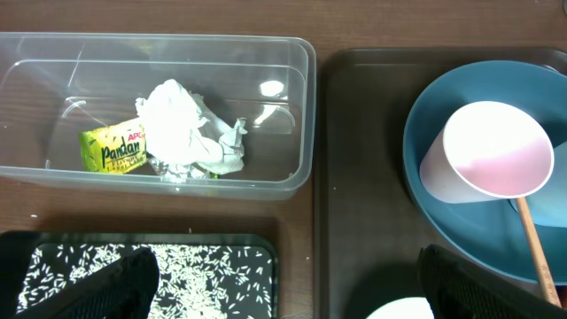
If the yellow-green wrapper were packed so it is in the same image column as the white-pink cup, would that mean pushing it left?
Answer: no
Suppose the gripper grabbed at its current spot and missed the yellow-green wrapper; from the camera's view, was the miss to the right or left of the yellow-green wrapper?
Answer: right
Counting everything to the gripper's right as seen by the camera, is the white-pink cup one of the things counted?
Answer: yes
